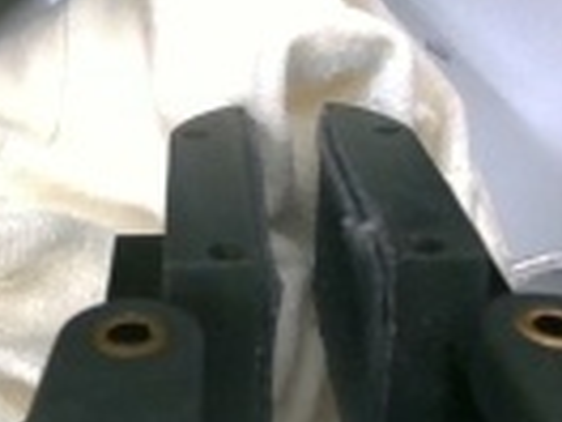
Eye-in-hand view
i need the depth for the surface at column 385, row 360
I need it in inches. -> 2.9
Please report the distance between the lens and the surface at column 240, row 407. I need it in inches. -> 2.9
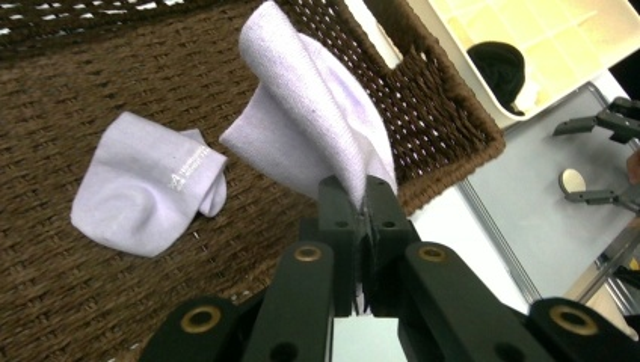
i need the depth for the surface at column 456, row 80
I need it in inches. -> 8.5
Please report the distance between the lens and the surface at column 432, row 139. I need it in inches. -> 10.1
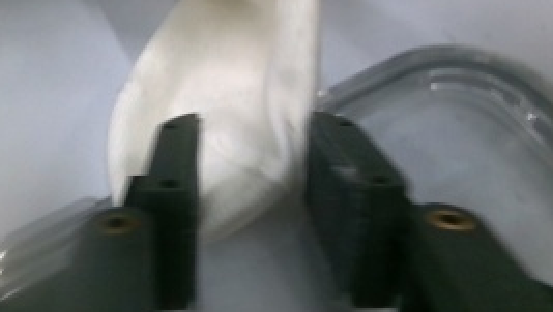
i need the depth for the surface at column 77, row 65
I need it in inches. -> 6.2
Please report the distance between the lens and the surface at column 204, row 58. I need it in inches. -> 4.6
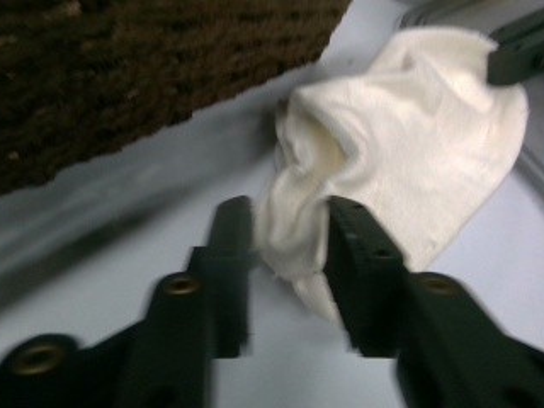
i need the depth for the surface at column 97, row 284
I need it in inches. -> 4.4
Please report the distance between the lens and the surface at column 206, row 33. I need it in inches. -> 4.4
